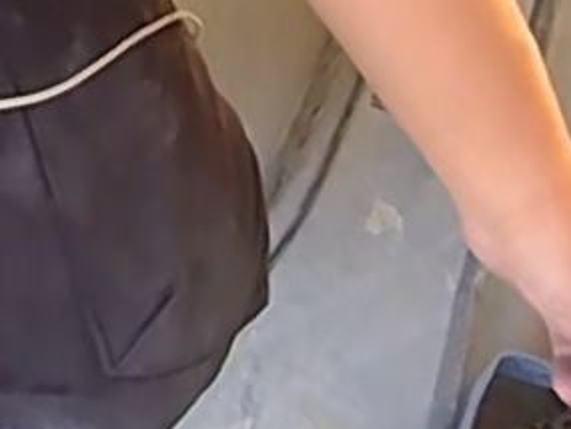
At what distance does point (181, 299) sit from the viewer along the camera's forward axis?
40.2 centimetres

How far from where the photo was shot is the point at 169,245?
0.398 m

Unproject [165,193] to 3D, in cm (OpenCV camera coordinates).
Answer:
(-4.1, -0.7, 39.7)

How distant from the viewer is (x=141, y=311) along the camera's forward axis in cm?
39.4

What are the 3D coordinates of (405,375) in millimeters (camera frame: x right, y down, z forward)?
(65, 87, 636)

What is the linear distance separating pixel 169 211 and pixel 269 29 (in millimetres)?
306

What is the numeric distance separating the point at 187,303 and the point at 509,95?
0.143 metres

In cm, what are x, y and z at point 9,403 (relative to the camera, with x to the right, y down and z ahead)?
(-9.7, 6.6, 41.0)

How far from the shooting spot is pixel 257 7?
0.685 metres

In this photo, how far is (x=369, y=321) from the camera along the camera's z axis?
64.4 cm

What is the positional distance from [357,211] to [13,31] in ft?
1.059

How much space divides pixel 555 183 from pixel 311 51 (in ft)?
0.833

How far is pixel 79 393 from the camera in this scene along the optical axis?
1.304 ft

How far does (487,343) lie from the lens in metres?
0.620

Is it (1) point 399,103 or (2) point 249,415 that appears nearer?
(1) point 399,103

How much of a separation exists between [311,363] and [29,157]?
30.1 centimetres

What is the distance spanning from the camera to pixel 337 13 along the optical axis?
0.418 metres

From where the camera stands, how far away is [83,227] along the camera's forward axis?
38.4 cm

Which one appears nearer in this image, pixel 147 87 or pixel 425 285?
pixel 147 87

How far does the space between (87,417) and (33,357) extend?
3.0 centimetres
